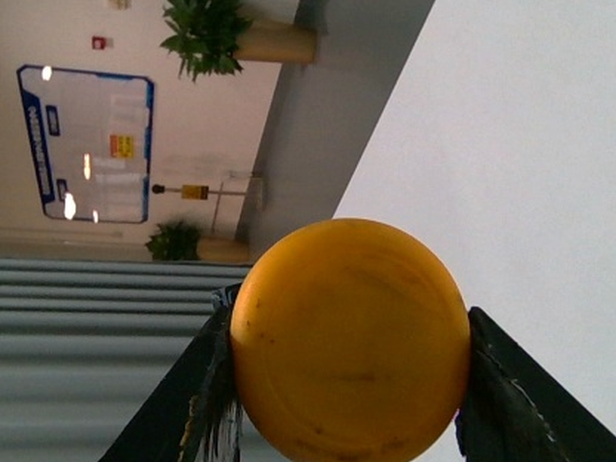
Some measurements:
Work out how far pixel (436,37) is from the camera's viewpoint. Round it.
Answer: 55 cm
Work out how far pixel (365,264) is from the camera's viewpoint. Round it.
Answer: 9 cm
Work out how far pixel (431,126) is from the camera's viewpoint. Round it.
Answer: 55 cm
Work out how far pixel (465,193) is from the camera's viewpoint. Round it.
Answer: 49 cm
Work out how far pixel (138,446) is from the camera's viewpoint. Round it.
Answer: 7 cm
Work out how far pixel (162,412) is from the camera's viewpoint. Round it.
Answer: 7 cm
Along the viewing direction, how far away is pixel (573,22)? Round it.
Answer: 36 cm
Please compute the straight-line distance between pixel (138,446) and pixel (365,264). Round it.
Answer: 4 cm
